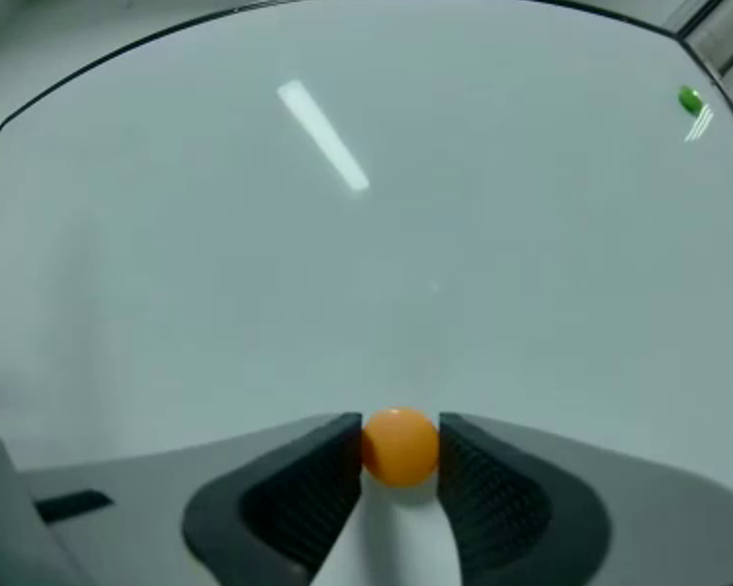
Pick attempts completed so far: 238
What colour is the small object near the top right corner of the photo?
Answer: Bright green
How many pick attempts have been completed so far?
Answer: So far, 238 pick attempts have been completed.
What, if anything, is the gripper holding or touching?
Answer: The gripper has a round orange object between its two fingertips.
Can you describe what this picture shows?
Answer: A gripper with dark fingertips is at the bottom of the view with a round orange object between them, over a glossy pale surface with a small green object near its far edge.
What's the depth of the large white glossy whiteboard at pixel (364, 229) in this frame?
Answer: about 0.148 metres
